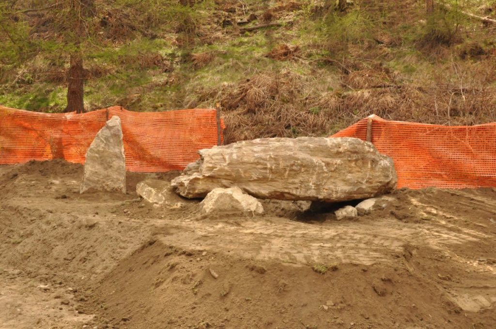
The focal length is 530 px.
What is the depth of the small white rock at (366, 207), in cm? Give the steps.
Endpoints: (355, 208), (376, 199)
Real span: about 33.0 cm
Span in the image = sqrt((376 - 355)^2 + (208 - 199)^2) = 23 px
Distance = focal length * real span / span in the image = 530 * 33.0 / 23 = 760.4 cm
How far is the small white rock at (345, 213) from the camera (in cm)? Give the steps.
Endpoints: (334, 213), (357, 210)
Real span: about 33.6 cm
Span in the image = sqrt((357 - 334)^2 + (213 - 210)^2) = 23 px
Distance = focal length * real span / span in the image = 530 * 33.6 / 23 = 774.3 cm
